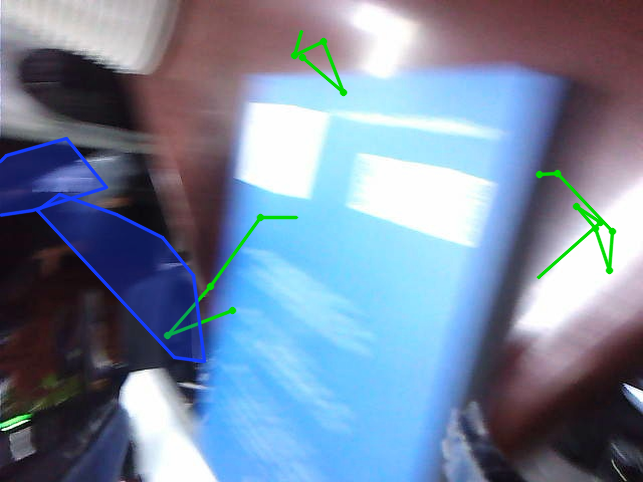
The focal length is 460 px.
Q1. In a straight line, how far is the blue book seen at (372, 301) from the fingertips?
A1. Approx. 6.0 cm.

